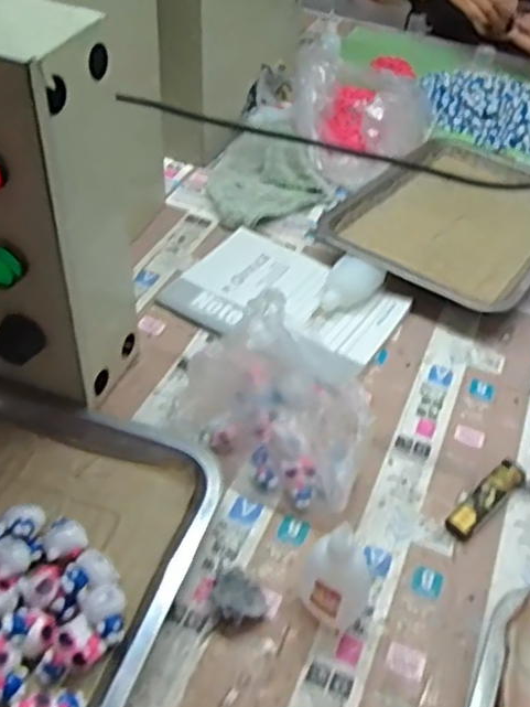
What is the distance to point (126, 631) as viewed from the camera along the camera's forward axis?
43.4 cm

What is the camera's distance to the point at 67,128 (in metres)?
0.63

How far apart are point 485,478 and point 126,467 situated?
10.24 inches

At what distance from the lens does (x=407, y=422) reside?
1.856 feet

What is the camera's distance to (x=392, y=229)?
0.72 meters

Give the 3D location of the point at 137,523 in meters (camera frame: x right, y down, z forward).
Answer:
(-0.082, 0.110, 0.492)

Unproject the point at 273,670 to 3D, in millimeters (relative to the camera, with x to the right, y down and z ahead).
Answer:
(7, 184, 435)

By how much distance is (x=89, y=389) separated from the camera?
54.6 cm

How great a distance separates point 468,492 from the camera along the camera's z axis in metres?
0.52

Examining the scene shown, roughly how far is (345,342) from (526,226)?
0.27 m

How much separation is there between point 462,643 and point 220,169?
541 mm

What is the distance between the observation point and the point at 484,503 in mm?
505

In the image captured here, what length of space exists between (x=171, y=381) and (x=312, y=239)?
9.06 inches

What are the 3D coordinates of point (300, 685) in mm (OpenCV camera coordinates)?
(22, 191, 430)

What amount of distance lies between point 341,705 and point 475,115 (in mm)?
732

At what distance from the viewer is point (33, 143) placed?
1.309ft

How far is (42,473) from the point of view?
1.697ft

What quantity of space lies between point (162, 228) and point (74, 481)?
306 millimetres
